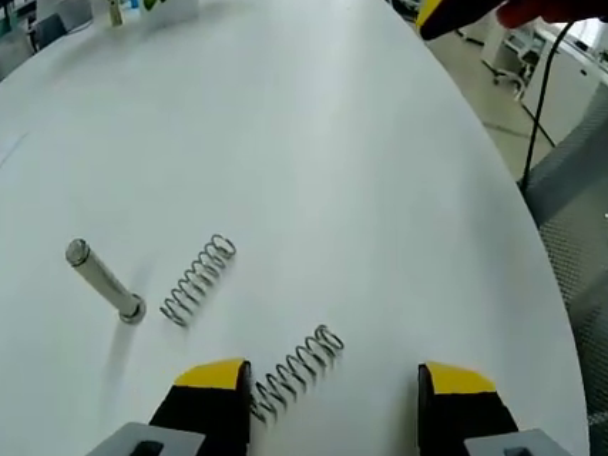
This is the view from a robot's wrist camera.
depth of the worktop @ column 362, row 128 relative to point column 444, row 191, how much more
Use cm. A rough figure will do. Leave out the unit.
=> 4
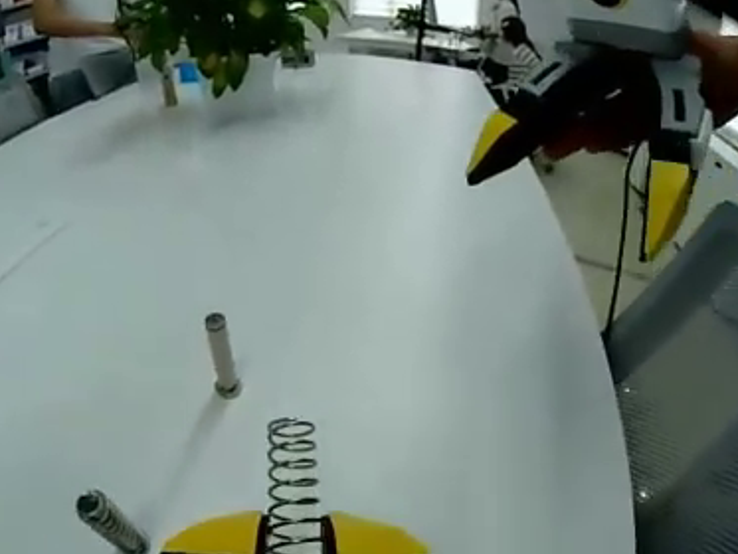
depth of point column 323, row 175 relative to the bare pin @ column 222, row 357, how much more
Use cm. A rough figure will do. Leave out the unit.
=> 29
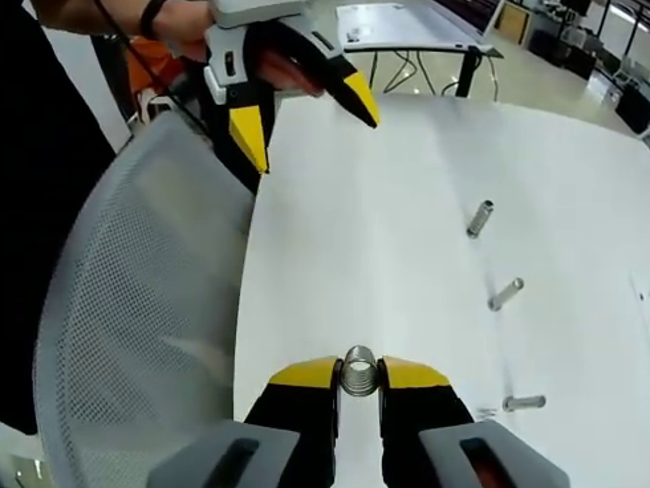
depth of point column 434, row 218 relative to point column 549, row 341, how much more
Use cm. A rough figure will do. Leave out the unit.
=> 10
